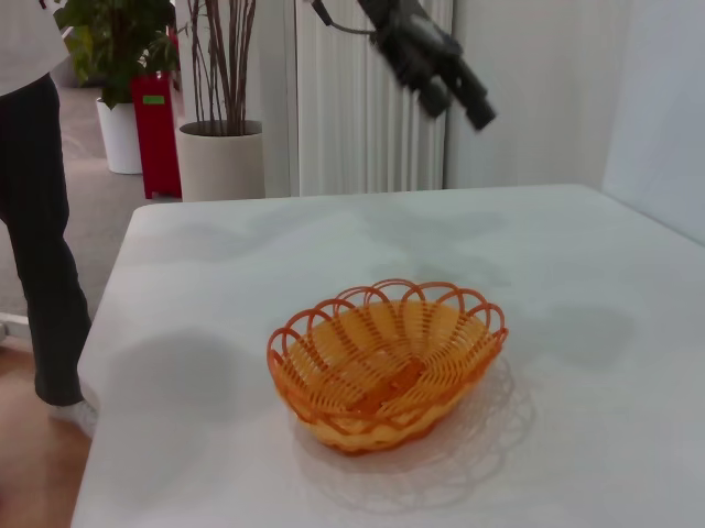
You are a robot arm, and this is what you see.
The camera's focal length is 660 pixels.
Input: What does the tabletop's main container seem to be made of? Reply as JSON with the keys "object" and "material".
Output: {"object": "basket", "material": "woven plastic or wicker-like strands"}
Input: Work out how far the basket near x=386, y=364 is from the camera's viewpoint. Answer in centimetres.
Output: About 44.9 centimetres.
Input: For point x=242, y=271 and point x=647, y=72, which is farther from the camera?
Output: Point x=647, y=72.
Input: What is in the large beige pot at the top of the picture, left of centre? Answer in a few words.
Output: A plant with thin, bare-looking stems
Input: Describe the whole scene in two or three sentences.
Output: An oval woven basket in orange and yellow tones sits on a white table. Behind the table are potted plants and a dark, blurry piece of equipment hanging into view from above. Part of a person in dark trousers is visible on the left.
